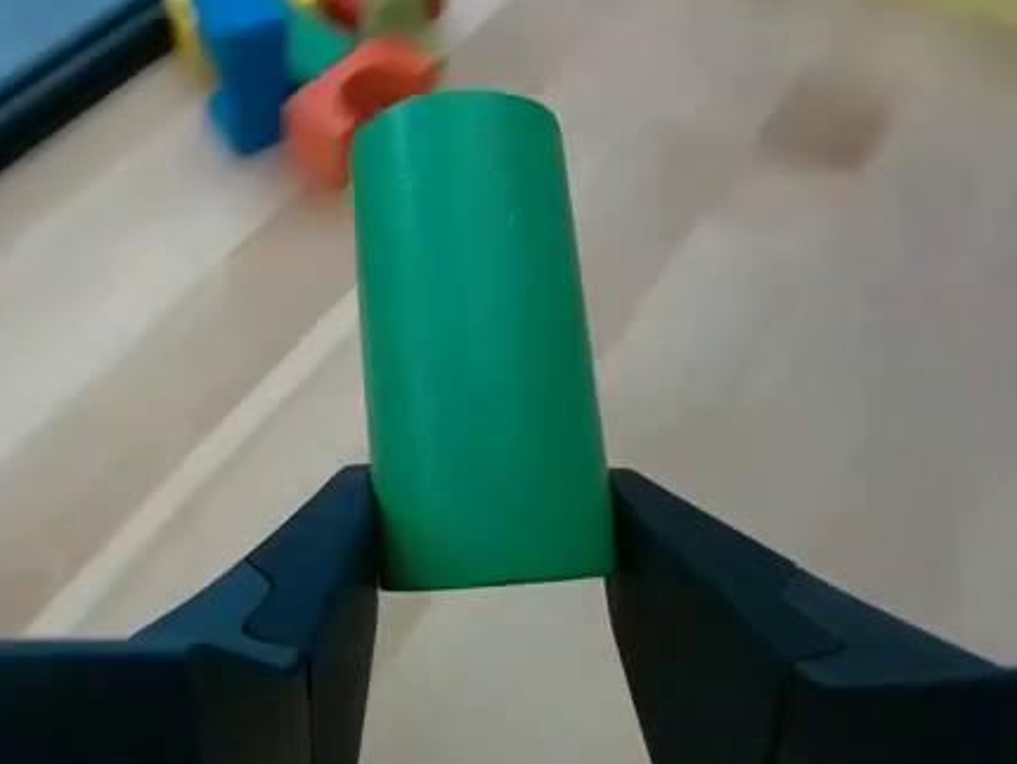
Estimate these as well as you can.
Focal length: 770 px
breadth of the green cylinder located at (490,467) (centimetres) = 3
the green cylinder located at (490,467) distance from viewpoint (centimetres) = 9
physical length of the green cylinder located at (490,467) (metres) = 0.06
